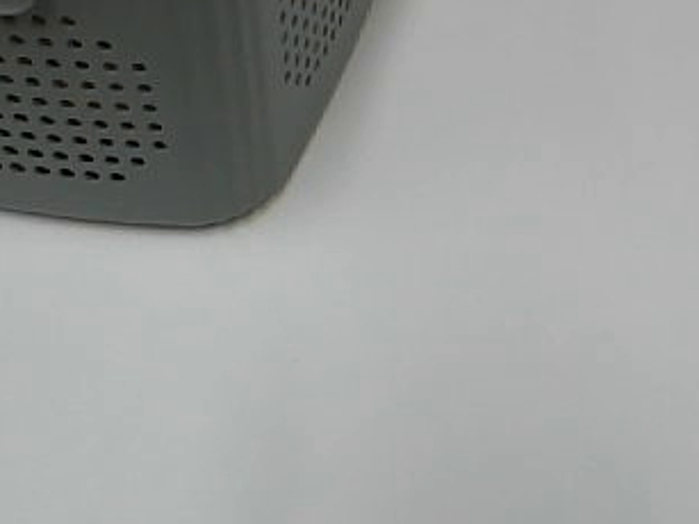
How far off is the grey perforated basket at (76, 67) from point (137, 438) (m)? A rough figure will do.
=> 0.14
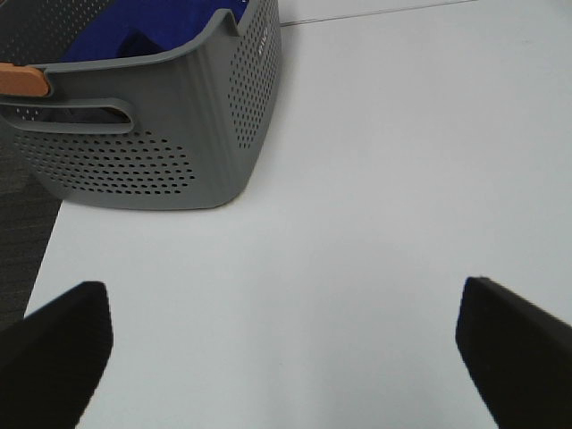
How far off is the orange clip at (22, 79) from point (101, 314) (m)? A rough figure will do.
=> 0.28
